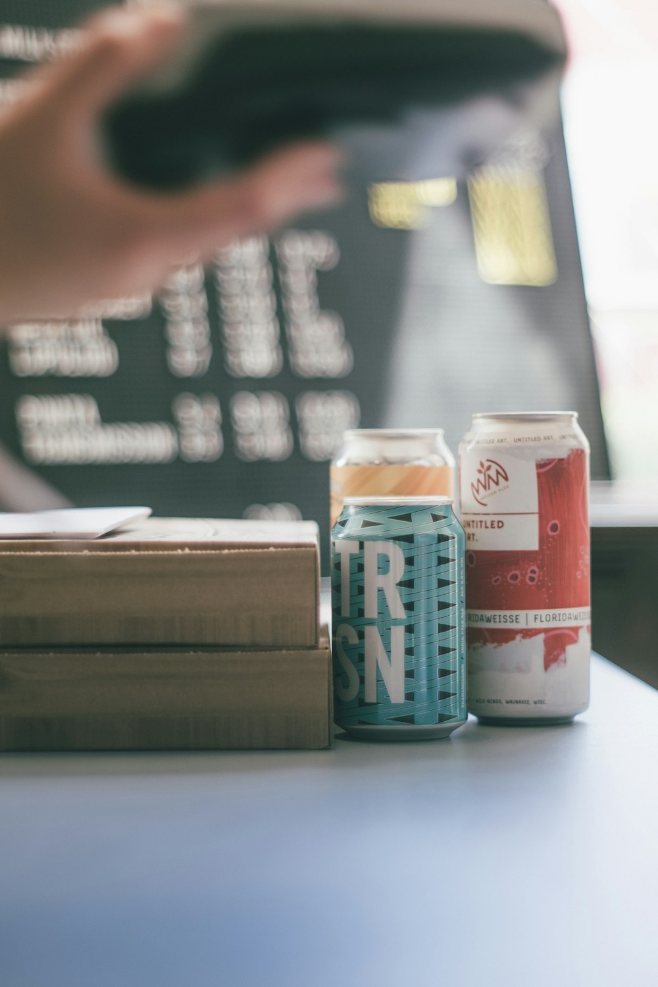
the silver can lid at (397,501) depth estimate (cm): 76.5
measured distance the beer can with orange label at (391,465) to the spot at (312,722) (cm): 19.2
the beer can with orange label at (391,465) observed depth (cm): 90.6
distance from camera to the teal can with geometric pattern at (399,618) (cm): 76.2
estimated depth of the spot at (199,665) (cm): 76.5
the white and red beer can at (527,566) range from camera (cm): 79.0
